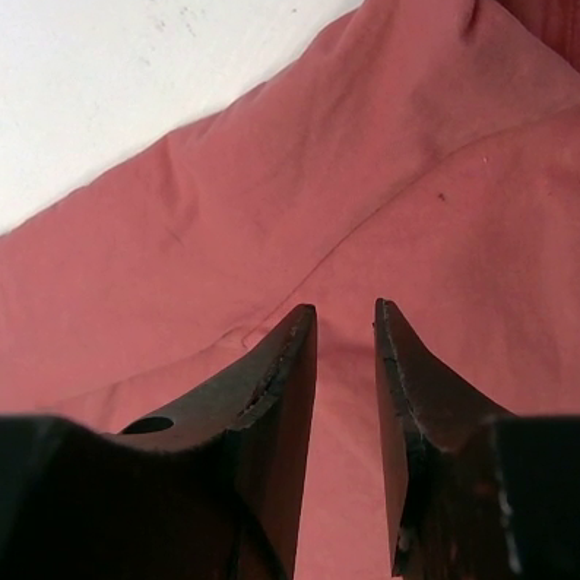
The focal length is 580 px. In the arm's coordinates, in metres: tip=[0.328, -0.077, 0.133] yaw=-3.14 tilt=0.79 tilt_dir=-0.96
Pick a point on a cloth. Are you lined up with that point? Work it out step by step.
Cloth: pixel (444, 161)
Spot straight below the gripper: (477, 230)
Gap right in the image: about -0.014 m
Gap up in the image: about 0.028 m
Image right, in the arm's axes = (cos(yaw), sin(yaw)) = (cos(-3.14), sin(-3.14)) = (-1.000, -0.002)
Image up, in the arm's axes = (-sin(yaw), cos(yaw)) = (0.002, -1.000)
Move = gap right * image right + gap up * image up = -0.014 * (-1.000, -0.002) + 0.028 * (0.002, -1.000) = (0.014, -0.028) m
New position = tip + move = (0.328, -0.077) + (0.014, -0.028) = (0.342, -0.105) m
Distance to move = sqrt(0.014^2 + (-0.028)^2) = 0.031 m
Lined up (within 0.02 m)? 0.031 >= 0.02, so no
